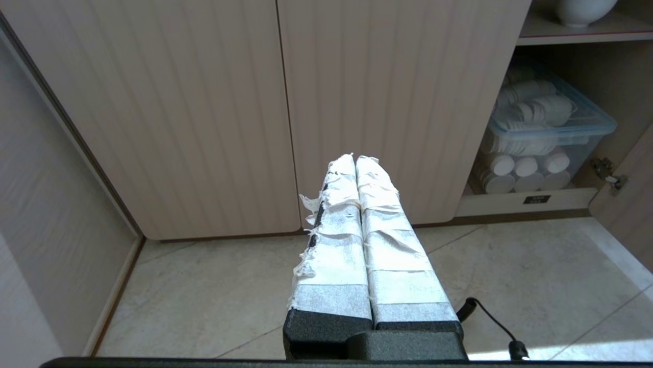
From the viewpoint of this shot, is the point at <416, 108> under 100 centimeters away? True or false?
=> true
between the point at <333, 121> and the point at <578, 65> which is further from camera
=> the point at <578, 65>
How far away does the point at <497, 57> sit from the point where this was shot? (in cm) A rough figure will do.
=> 61 centimeters
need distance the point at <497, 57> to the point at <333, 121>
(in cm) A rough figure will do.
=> 32 centimeters
